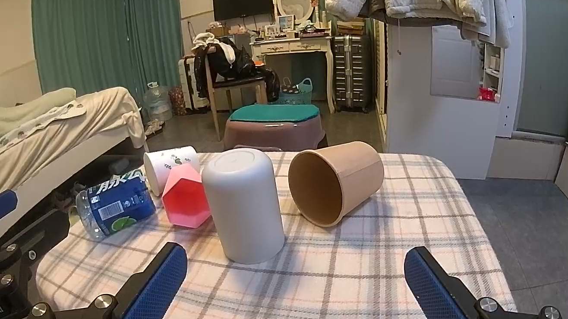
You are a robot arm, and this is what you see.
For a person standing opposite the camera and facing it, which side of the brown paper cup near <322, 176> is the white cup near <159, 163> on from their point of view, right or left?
right
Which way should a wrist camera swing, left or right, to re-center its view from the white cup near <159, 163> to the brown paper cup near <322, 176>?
right
